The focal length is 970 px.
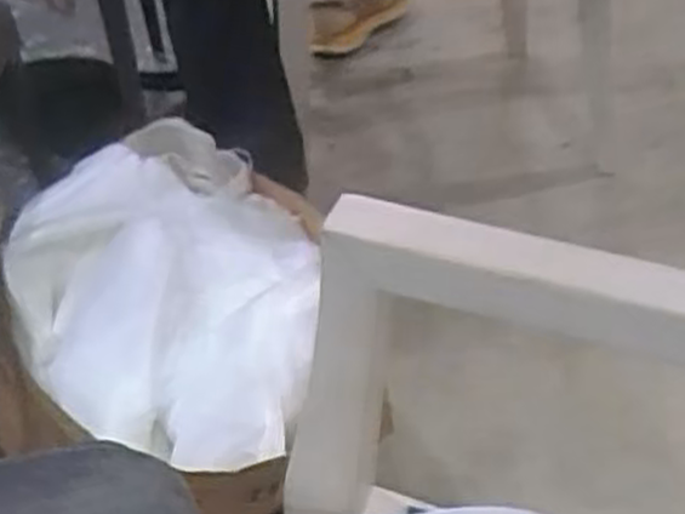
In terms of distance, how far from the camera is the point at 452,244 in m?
0.448

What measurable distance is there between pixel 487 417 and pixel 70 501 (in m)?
0.811

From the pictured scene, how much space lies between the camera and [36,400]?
2.995 feet

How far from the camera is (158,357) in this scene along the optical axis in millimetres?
952

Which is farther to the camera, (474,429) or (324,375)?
(474,429)

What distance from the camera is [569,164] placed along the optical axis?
155.6 cm

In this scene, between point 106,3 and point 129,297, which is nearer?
point 129,297

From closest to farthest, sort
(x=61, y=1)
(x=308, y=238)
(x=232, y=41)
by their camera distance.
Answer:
(x=308, y=238) → (x=232, y=41) → (x=61, y=1)

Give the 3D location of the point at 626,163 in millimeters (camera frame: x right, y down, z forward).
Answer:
(450, -149, 1556)

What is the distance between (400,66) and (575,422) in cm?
87.3

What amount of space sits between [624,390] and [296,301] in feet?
1.473

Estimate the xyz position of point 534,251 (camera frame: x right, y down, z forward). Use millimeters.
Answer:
(86, -2, 440)

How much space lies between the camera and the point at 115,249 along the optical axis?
1.016m

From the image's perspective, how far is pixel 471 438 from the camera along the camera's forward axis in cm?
119.2

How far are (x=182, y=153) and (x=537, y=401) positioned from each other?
52.6 cm

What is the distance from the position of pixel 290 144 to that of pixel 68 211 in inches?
15.79

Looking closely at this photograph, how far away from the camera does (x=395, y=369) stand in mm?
1232

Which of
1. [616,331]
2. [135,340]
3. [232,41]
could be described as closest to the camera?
[616,331]

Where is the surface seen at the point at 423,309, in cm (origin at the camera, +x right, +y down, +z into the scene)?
(10.4, 6.8, 124.2)

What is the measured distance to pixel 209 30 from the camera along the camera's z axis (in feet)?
4.012

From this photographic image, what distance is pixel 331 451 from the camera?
0.533 metres

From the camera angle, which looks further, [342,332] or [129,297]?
[129,297]

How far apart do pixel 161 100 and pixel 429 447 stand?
2.711 feet
